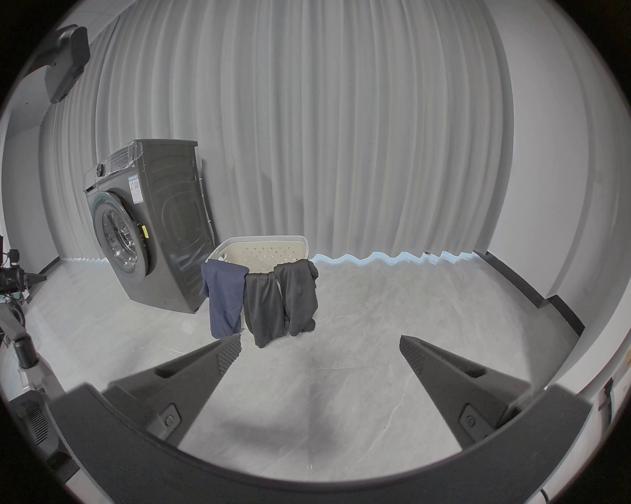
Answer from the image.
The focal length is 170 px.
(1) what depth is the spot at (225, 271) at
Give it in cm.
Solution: Roughly 53 cm.
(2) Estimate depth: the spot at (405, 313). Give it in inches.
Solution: Maybe 31 in.
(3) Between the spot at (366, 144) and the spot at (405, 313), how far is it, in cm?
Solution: It's about 95 cm.
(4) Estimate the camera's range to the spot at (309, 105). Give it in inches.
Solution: About 30 in.
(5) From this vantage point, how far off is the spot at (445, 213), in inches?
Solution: About 42 in from the camera.
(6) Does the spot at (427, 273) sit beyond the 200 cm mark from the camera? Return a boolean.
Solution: False
